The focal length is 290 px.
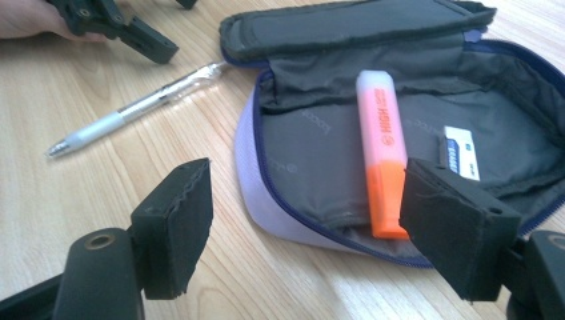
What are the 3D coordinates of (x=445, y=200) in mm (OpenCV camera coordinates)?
(44, 11, 77)

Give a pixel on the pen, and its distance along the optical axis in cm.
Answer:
[133,114], 21.2 cm

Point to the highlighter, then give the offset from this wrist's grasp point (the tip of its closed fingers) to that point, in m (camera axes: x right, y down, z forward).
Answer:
(381, 151), offset (0.051, -0.011, 0.060)

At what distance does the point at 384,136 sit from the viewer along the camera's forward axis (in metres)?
0.177

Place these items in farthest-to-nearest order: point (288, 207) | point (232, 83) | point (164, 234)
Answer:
point (232, 83) → point (288, 207) → point (164, 234)

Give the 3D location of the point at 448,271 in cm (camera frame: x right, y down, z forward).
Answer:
(4.5, 3.0, 7.8)

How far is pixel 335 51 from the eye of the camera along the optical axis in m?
0.218

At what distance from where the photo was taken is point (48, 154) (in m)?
0.193

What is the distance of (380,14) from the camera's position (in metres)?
0.249

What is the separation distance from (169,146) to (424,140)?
178 mm

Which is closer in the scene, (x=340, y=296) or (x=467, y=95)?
(x=340, y=296)

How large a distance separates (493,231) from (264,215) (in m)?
0.110

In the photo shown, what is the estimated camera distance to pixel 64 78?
0.795 ft

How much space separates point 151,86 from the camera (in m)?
0.237

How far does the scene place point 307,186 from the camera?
0.178 meters

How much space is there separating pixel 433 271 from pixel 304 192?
8.3 centimetres

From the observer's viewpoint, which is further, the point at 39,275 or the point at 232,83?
the point at 232,83

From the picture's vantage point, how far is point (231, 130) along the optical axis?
213 mm

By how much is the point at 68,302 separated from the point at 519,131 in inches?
10.18
